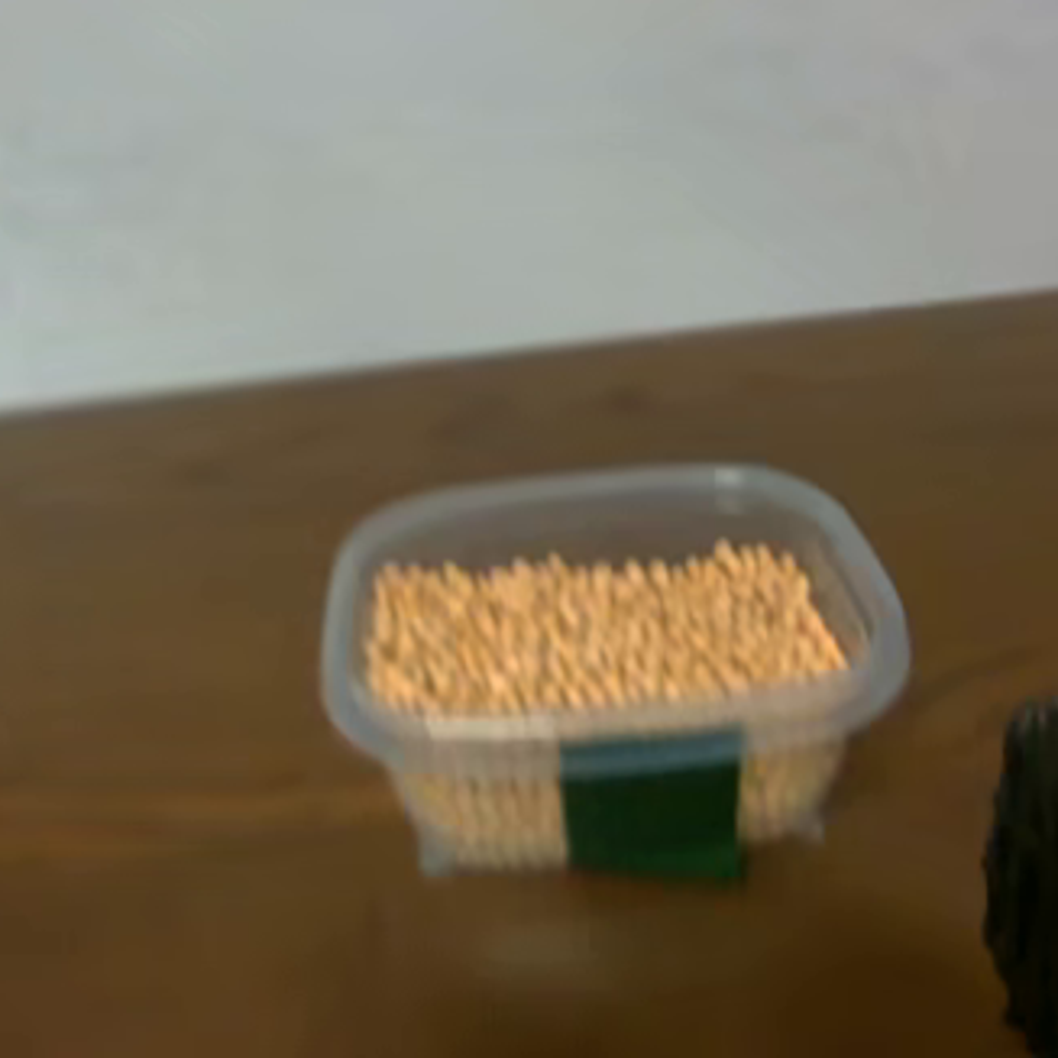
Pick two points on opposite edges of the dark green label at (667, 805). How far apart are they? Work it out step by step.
Actual size ~ 4.4 cm
Endpoints: (564, 805), (736, 805)
Size in the image = 736 - 564 = 172 px
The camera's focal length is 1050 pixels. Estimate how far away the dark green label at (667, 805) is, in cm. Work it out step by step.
Distance = focal length * actual size / size in the image = 1050 * 4.4 / 172 = 26.9 cm
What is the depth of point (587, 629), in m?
0.310
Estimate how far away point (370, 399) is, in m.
0.593
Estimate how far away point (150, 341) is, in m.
0.617
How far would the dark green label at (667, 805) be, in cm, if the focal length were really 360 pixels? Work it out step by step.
Distance = focal length * actual size / size in the image = 360 * 4.4 / 172 = 9.2 cm
